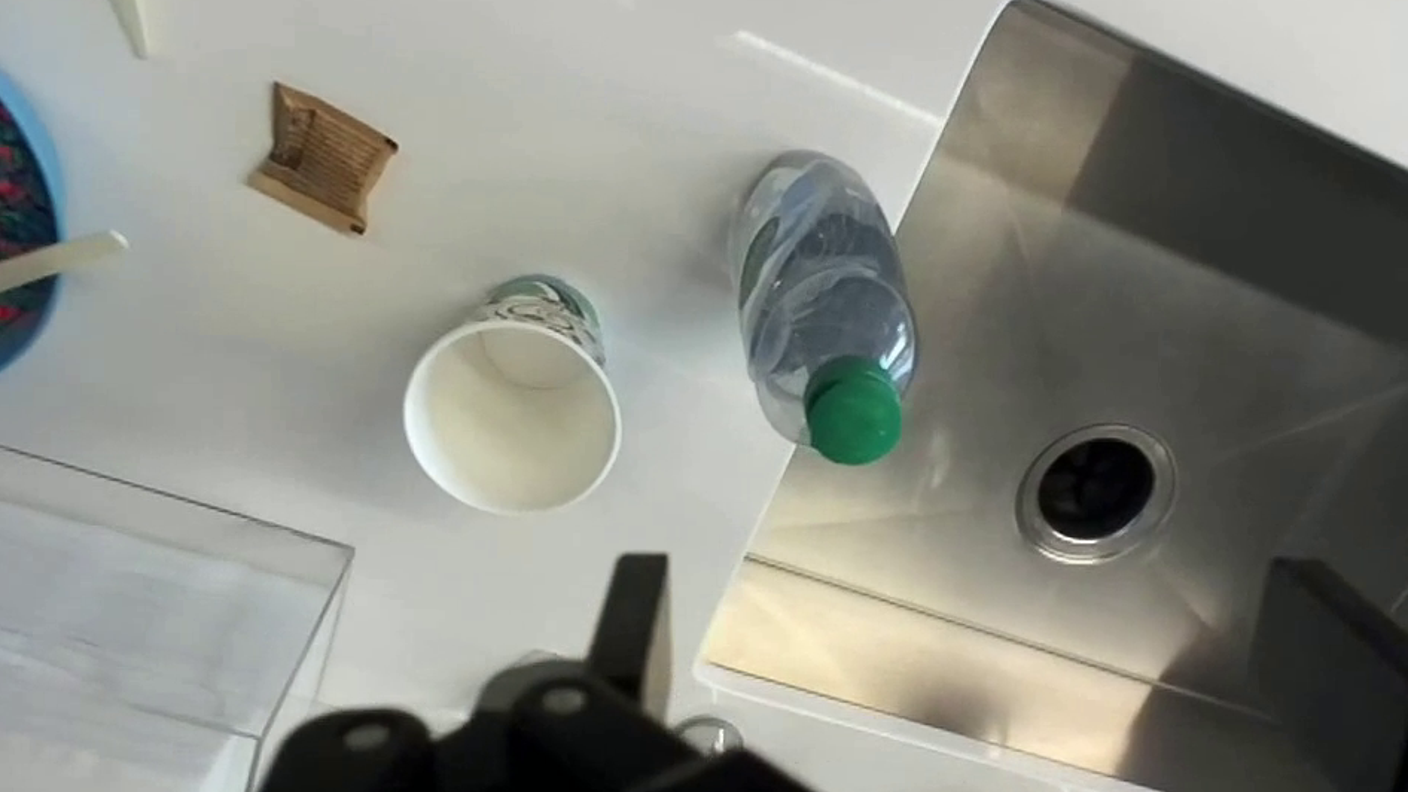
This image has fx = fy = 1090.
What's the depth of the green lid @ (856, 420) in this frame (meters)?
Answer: In camera coordinates, the green lid @ (856, 420) has a depth of 0.339 m.
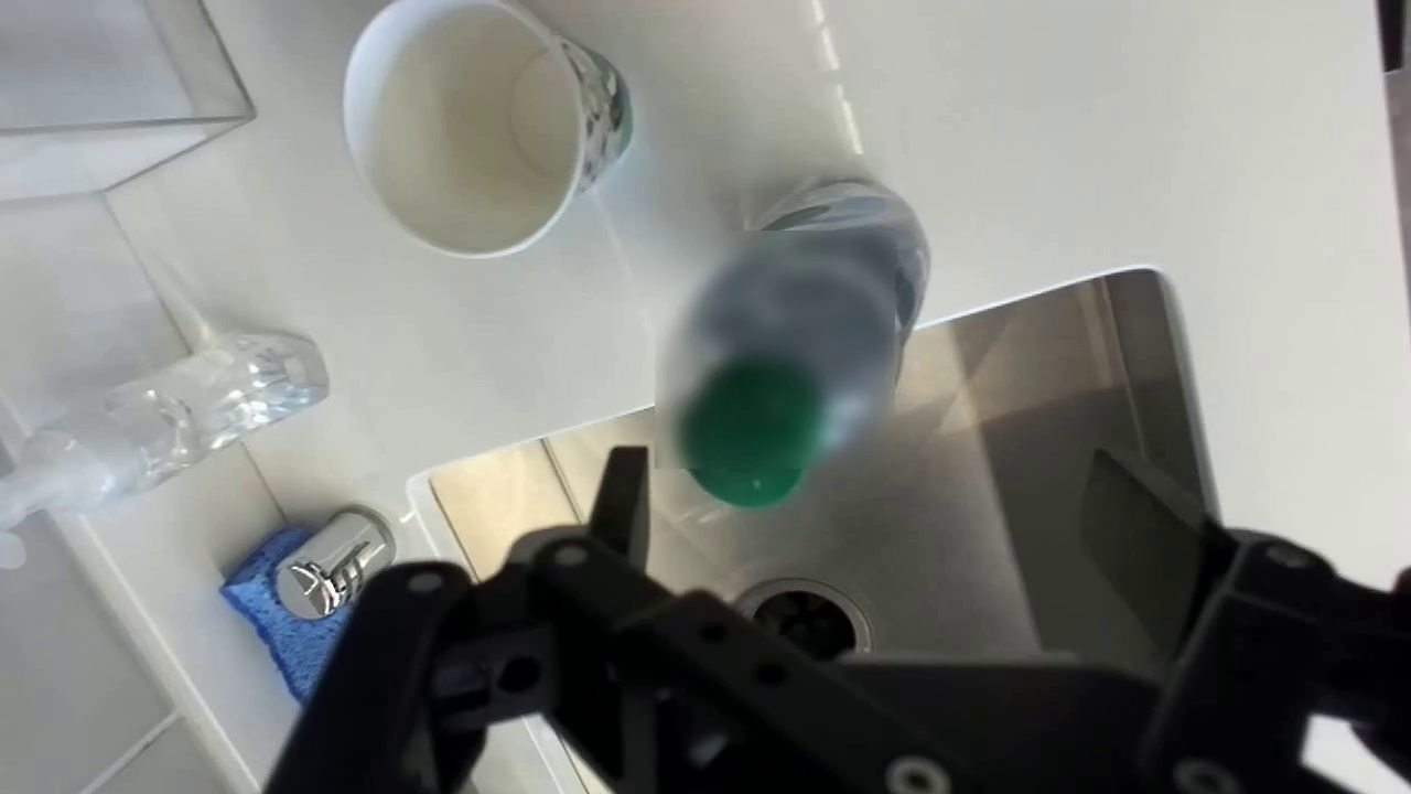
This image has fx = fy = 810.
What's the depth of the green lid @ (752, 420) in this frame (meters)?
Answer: In camera coordinates, the green lid @ (752, 420) has a depth of 0.173 m.
